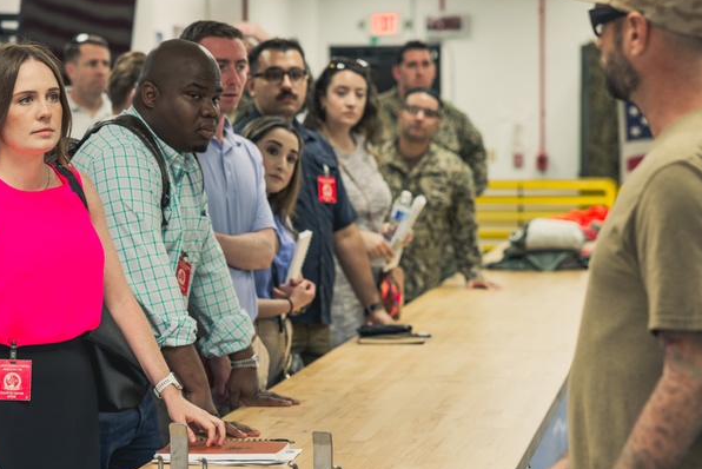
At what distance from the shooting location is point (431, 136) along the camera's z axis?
5720mm

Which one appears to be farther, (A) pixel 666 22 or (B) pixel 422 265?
(B) pixel 422 265

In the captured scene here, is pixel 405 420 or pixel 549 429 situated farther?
pixel 549 429

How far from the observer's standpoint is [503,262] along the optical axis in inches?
269

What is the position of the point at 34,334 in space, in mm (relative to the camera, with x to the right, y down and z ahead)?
(-598, 188, 2511)

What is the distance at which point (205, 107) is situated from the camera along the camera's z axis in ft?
9.52

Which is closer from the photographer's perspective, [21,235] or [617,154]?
[21,235]

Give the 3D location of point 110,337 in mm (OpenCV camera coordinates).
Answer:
(-480, 206, 2648)

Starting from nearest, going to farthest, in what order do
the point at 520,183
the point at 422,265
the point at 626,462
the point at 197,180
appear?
the point at 626,462, the point at 197,180, the point at 422,265, the point at 520,183

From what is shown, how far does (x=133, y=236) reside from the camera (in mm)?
2772

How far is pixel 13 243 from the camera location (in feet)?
8.14

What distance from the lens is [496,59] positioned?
510 inches

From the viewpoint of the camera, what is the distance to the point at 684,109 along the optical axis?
1718mm

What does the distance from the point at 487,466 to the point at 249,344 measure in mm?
820

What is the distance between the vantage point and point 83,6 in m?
8.19

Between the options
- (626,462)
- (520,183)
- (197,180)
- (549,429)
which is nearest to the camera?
(626,462)

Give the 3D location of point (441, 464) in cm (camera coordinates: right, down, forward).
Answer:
(18, 45, 260)

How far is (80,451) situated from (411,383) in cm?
114

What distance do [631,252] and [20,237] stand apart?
1274mm

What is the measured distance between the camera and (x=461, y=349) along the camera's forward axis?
4.13 m

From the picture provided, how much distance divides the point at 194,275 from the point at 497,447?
0.83 metres

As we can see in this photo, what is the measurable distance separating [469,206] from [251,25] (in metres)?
1.38

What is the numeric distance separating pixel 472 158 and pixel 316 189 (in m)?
3.19
